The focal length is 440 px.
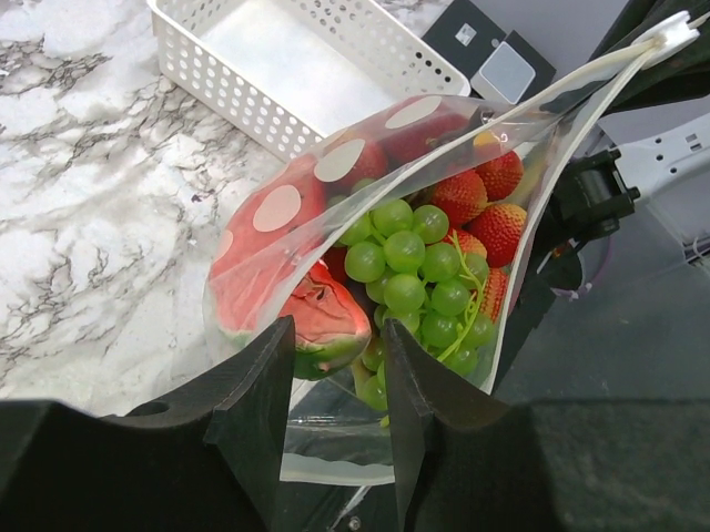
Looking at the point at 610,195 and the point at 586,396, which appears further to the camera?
the point at 586,396

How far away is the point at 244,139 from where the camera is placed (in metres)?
0.463

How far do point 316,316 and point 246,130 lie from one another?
1.171 feet

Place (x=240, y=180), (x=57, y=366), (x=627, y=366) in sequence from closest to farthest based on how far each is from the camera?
(x=57, y=366)
(x=240, y=180)
(x=627, y=366)

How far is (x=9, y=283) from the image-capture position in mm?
336

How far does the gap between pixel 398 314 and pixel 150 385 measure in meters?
0.254

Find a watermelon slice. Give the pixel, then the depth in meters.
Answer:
(323, 315), 0.154 meters

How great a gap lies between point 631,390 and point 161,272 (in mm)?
597

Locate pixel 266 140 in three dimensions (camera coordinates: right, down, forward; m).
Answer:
(-0.096, -0.137, 0.453)

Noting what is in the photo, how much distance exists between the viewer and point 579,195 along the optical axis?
1.554 feet

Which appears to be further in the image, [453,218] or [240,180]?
[240,180]

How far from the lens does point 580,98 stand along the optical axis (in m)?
0.150

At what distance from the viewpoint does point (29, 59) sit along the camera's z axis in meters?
0.398

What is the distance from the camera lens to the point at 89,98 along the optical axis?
409 millimetres

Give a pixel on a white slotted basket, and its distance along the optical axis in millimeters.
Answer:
[323, 67], 539 millimeters

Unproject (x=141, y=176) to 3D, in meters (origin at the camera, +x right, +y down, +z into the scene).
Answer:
(-0.204, -0.089, 0.405)

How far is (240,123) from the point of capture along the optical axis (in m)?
0.451

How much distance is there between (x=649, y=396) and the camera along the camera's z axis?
0.588 m

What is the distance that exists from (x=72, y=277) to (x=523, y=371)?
1.550 feet
